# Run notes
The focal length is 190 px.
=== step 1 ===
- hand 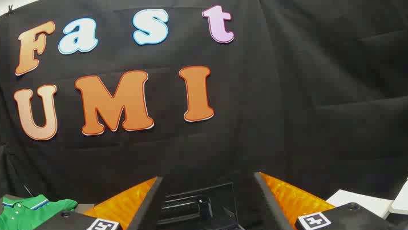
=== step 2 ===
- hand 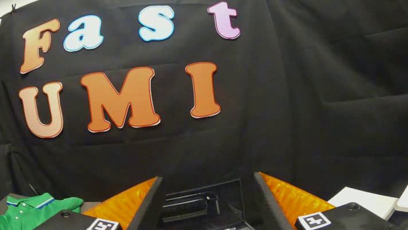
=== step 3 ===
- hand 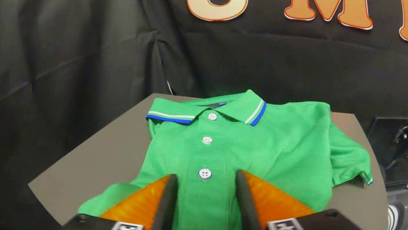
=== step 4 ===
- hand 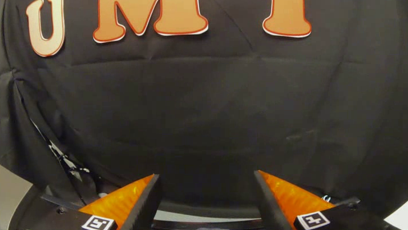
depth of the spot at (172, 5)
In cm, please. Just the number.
43.1
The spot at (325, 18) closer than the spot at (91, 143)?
yes
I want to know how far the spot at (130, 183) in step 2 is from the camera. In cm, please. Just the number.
88.3
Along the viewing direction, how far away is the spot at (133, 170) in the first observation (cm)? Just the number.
86.9
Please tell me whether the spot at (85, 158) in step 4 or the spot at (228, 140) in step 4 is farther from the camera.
spot at (85, 158) in step 4
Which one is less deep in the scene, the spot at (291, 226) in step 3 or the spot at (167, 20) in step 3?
spot at (291, 226) in step 3
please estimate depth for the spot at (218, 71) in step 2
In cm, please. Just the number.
95.3
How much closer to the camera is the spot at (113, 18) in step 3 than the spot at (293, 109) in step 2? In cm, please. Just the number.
32.9
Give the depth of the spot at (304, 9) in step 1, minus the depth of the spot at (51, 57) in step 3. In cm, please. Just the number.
27.8
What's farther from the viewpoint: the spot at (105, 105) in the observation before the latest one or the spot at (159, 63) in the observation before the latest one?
spot at (159, 63) in the observation before the latest one
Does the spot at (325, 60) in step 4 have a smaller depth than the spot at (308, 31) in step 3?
yes
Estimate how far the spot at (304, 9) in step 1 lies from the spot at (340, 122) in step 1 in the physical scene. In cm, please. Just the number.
76.1
